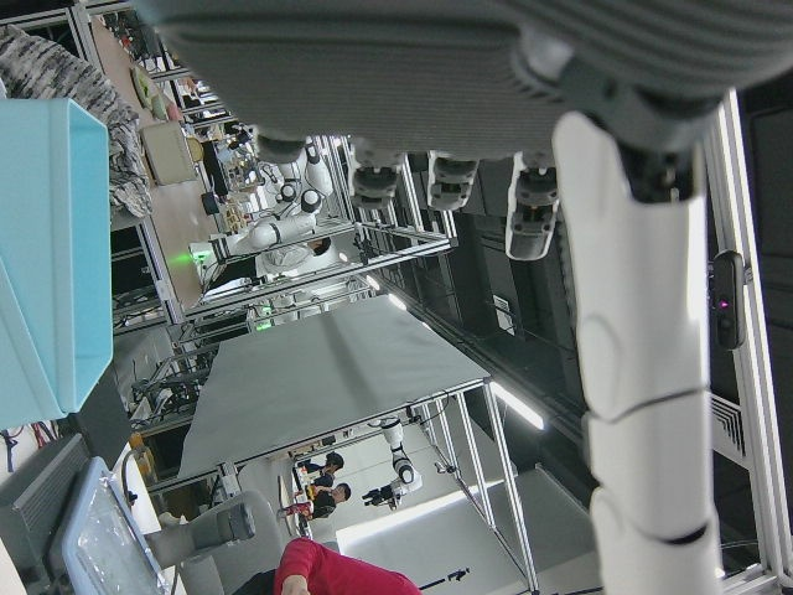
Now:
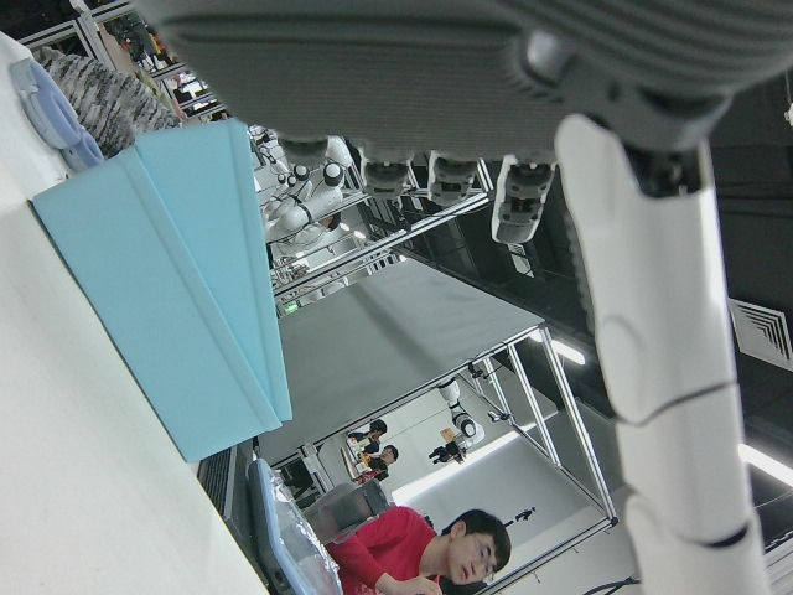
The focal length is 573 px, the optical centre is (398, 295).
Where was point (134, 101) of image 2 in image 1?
[91, 90]
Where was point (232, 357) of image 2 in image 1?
[16, 336]
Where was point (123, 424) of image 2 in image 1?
out of view
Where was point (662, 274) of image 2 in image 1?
moved
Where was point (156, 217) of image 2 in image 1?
out of view
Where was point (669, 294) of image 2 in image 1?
moved
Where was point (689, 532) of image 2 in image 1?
moved
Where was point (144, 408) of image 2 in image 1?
out of view
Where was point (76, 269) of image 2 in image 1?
out of view
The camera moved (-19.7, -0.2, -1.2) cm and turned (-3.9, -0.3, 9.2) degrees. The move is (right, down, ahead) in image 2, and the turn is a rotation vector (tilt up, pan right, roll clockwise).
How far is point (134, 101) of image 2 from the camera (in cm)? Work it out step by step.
Match in image 1: (91, 90)
Lens distortion: small
Corrected for the turn = (91, 90) rotated by (3.9, 0.3, -9.2) degrees = (55, 99)
Shift in x = 55 - 134 = -79 px
Pixels from centre = 55 - 398 = -343 px
Depth = (focal length × move right - pixels from centre × move ahead) / shift = (573 × (-19.7) - (-343) × (-1.2)) / (-79) = (-11288.1 - 411.6) / (-79) = -11699.7 / (-79) = 148.1 cm
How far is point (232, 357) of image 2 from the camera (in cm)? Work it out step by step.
Match in image 1: (16, 336)
Lens distortion: small
Corrected for the turn = (16, 336) rotated by (3.9, 0.3, -9.2) degrees = (31, 357)
Shift in x = 31 - 232 = -201 px
Pixels from centre = 31 - 398 = -367 px
Depth = (focal length × move right - pixels from centre × move ahead) / shift = (573 × (-19.7) - (-367) × (-1.2)) / (-201) = (-11288.1 - 440.4) / (-201) = -11728.5 / (-201) = 58.4 cm
